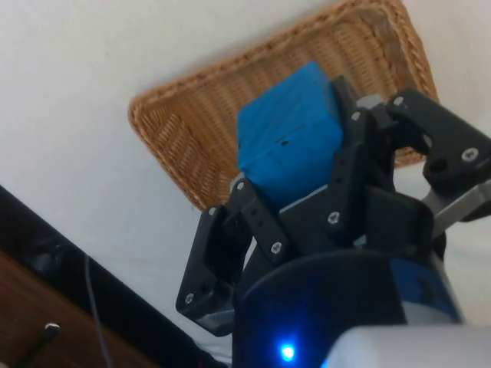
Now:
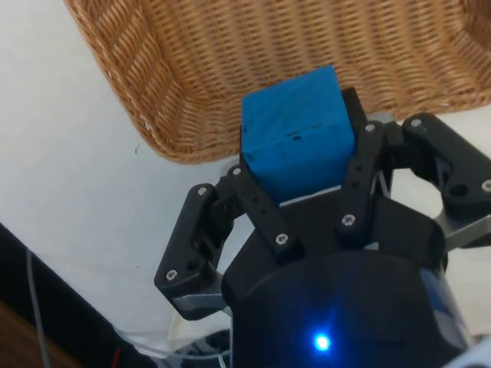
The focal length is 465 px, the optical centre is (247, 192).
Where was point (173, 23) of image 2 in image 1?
[205, 127]
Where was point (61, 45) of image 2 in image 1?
[135, 147]
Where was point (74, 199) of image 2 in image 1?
[153, 245]
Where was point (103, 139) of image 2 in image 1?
[169, 202]
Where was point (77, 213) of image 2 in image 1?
[157, 255]
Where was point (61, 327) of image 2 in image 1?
[153, 343]
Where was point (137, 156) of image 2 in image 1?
[194, 211]
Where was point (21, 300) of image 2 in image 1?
[121, 323]
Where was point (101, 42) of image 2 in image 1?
[160, 152]
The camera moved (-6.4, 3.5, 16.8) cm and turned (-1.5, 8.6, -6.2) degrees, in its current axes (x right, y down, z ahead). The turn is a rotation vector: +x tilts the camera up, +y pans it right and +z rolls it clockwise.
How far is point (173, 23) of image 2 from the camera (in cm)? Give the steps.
Same point in image 1: (205, 127)
Lens distortion: small
Without the rotation = (205, 127) rotated by (1.5, -8.6, 6.2) degrees = (141, 105)
Shift in y = 105 - 23 = 82 px
Pixels from centre = 105 - 192 = -87 px
Depth = (focal length * move down - pixels from centre * move ahead) / shift = (465 * 3.5 - (-87) * 16.8) / 82 = (1627.5 - (-1461.6)) / 82 = 3089.1 / 82 = 37.7 cm
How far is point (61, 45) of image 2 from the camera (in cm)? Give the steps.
Same point in image 1: (135, 147)
Lens distortion: small
Without the rotation = (135, 147) rotated by (1.5, -8.6, 6.2) degrees = (64, 116)
Shift in y = 116 - 45 = 71 px
Pixels from centre = 116 - 192 = -76 px
Depth = (focal length * move down - pixels from centre * move ahead) / shift = (465 * 3.5 - (-76) * 16.8) / 71 = (1627.5 - (-1276.8)) / 71 = 2904.3 / 71 = 40.9 cm
